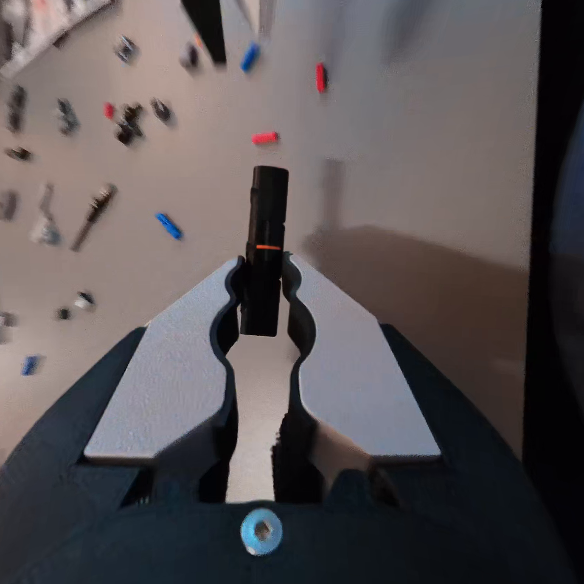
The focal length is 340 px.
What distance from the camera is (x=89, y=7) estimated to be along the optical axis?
26.6cm

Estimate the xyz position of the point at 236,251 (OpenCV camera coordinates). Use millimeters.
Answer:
(-34, -25, 202)

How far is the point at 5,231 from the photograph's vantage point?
28.8 centimetres

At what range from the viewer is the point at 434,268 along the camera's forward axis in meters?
0.164

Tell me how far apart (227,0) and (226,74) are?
0.054 meters

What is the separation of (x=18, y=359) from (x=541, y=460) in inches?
13.62

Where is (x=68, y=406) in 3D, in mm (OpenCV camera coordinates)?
(-47, 24, 68)

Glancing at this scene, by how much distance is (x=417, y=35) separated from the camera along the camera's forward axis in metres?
0.179

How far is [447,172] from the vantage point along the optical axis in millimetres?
167

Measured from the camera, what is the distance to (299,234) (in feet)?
0.622

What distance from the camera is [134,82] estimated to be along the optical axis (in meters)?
0.250

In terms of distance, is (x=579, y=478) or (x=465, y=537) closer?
(x=465, y=537)

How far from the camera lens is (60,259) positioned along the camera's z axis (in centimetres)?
25.7

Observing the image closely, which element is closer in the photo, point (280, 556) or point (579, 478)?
point (280, 556)

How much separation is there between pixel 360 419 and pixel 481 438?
0.023m

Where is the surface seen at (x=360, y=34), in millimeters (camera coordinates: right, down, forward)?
(36, -140, 190)

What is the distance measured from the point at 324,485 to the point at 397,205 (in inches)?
5.59

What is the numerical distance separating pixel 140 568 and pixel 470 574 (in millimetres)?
44

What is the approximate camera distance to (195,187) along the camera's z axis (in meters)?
0.218

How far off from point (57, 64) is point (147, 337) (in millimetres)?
340
